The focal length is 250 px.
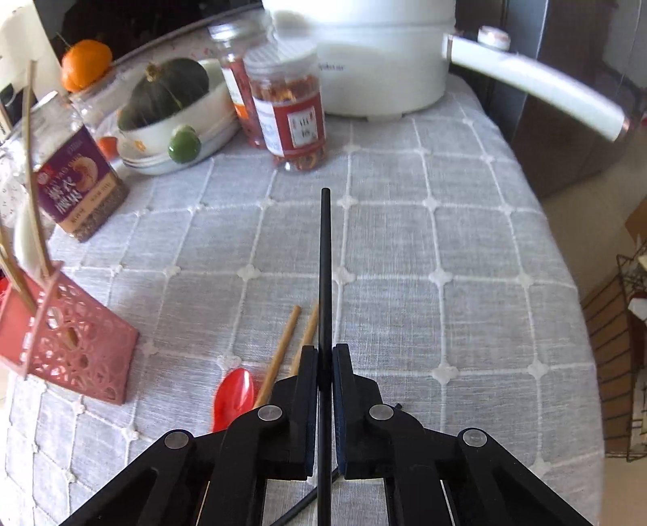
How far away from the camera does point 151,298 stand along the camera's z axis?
0.225m

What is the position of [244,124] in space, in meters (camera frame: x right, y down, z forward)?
(-0.085, -0.157, 0.279)

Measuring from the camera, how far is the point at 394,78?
0.254 meters

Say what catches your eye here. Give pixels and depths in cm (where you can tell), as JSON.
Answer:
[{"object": "green squash", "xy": [169, 96], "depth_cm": 24.1}, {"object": "basket", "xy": [72, 347]}, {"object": "red spoon", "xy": [233, 396], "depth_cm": 17.3}, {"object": "long handle", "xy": [537, 92], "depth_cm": 20.1}, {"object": "grey checked tablecloth", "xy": [444, 242], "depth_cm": 22.2}, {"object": "purple-label jar", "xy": [76, 189], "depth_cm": 22.9}]

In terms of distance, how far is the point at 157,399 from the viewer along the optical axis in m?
0.181

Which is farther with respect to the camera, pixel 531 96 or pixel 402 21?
pixel 531 96

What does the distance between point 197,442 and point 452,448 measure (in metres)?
0.068

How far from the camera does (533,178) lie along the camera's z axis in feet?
1.557

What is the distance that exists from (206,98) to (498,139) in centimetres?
32.6

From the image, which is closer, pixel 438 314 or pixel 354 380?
pixel 354 380

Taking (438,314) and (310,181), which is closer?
(438,314)

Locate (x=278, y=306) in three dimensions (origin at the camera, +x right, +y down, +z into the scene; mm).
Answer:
(-33, 25, 212)

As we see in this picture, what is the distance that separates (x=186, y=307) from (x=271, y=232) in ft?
0.307

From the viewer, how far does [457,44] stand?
218mm

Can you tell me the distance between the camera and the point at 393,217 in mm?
239

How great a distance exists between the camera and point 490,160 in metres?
0.262

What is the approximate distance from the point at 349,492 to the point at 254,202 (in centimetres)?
24.4

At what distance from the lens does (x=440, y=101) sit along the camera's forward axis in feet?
1.052
